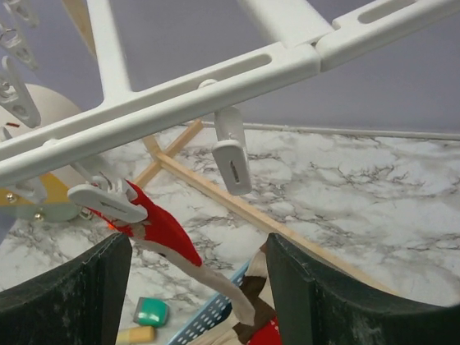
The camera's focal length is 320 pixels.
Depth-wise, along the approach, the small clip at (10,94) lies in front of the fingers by 5.0 in.
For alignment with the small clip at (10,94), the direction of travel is left.
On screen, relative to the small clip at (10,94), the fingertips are lower.
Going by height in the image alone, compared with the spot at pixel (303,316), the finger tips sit higher.
